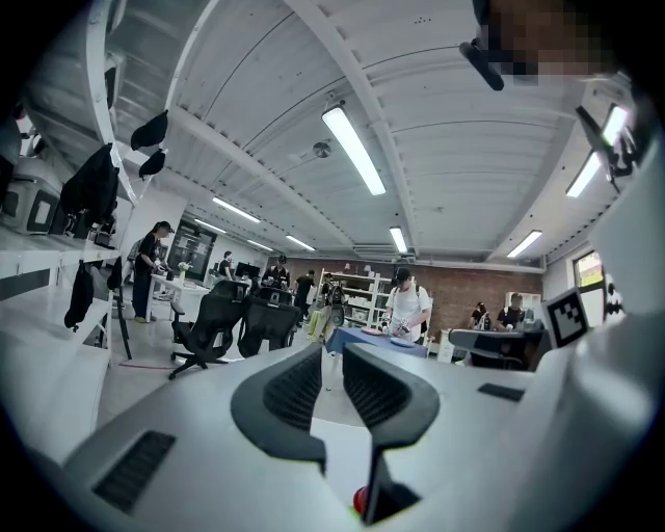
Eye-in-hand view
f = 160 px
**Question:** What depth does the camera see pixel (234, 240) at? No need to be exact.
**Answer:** 505 centimetres

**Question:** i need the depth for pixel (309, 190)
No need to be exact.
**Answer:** 279 centimetres

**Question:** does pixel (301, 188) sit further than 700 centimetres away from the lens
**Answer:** no

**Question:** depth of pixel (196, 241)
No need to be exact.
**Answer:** 439 centimetres

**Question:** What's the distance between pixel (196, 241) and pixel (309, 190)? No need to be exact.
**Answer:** 450 centimetres

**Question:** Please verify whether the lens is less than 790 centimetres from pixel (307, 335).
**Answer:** yes

